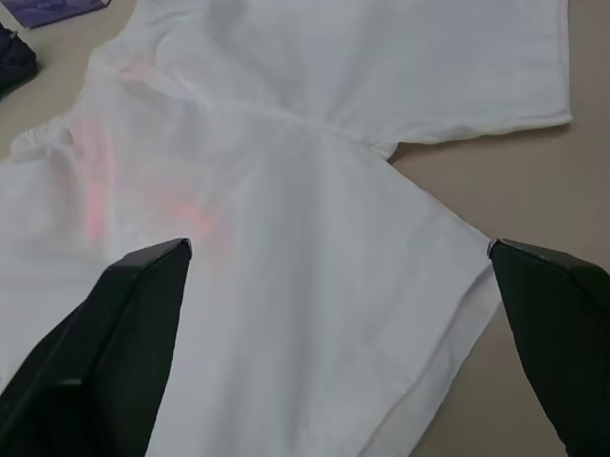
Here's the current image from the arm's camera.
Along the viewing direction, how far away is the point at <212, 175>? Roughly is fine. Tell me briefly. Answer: It's 27 cm away.
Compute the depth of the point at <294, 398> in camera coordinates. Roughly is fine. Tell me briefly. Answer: The camera is 19 cm from the point at <294, 398>.
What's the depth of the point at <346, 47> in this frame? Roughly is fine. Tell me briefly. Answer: Looks like 30 cm.
